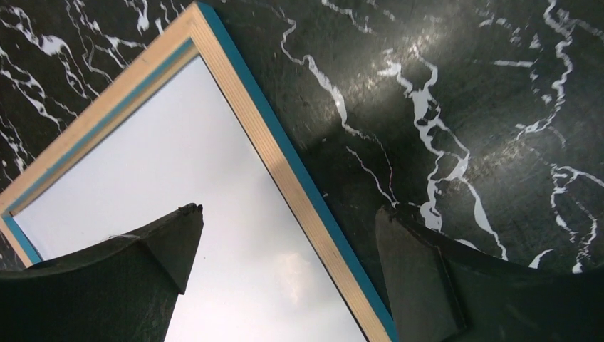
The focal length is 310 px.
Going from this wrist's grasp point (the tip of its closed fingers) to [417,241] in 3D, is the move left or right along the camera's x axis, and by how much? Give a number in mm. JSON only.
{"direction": "right", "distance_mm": 44}

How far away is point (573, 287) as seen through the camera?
44 mm

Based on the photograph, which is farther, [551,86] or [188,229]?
[551,86]

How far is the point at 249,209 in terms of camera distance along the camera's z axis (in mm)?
239

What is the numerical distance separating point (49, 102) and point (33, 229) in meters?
0.14

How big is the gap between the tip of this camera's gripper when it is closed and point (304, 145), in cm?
7.4

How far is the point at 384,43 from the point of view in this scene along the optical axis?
18.0 cm

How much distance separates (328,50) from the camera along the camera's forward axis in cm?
19.1

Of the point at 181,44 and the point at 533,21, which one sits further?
the point at 181,44

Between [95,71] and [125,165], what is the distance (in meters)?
0.08

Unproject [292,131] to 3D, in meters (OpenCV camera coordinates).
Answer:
(-0.007, -0.029, 0.212)

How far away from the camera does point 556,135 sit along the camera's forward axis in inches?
6.48

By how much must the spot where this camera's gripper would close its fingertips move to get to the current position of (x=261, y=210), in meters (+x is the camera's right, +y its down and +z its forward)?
(-0.023, 0.010, 0.087)

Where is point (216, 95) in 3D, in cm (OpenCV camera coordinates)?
(-6.2, -5.6, 22.0)

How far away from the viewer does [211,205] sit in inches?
9.82

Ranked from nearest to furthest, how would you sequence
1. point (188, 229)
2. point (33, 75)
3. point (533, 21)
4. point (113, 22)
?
1. point (188, 229)
2. point (533, 21)
3. point (113, 22)
4. point (33, 75)

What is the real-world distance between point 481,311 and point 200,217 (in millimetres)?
122

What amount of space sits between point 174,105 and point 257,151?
0.07 m

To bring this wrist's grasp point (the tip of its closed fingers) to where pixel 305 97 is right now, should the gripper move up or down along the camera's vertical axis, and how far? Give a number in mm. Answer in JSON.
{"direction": "up", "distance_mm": 68}

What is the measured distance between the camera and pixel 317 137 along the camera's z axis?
0.682 feet

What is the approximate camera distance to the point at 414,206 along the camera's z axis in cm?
19.9

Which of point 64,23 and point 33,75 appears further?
point 33,75

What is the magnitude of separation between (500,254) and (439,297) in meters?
0.14

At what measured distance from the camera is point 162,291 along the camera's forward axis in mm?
106

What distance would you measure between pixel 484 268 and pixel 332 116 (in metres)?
0.14

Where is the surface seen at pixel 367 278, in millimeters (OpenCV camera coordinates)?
(45, 73, 216)

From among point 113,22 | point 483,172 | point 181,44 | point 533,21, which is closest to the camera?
point 533,21
